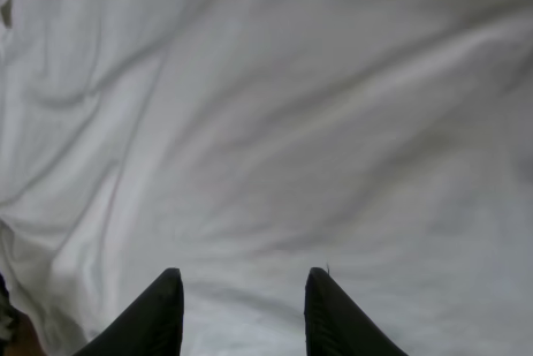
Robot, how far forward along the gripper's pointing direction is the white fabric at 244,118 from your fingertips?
0.143 metres
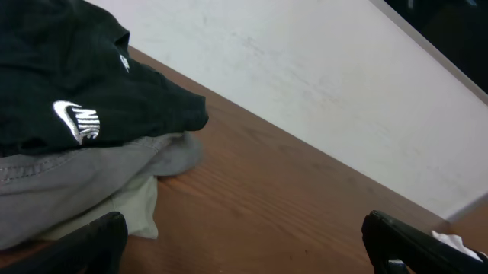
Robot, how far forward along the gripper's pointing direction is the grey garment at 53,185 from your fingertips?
0.064 metres
